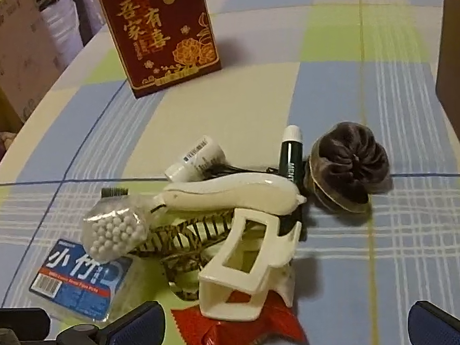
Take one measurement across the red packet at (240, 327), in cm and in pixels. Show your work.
Actual span ≈ 6.5 cm
Opposite edges: (185, 343), (293, 312)
Span in pixels = √((293 - 185)² + (343 - 312)²) = 112 px
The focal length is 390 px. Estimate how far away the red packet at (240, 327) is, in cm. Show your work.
Distance = focal length × actual span / span in pixels = 390 × 6.5 / 112 = 22.6 cm
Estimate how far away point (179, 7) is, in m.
0.348
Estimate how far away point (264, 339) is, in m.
0.228
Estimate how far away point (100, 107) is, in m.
0.417
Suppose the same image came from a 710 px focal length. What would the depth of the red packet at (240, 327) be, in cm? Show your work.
Distance = focal length × actual span / span in pixels = 710 × 6.5 / 112 = 41.2 cm
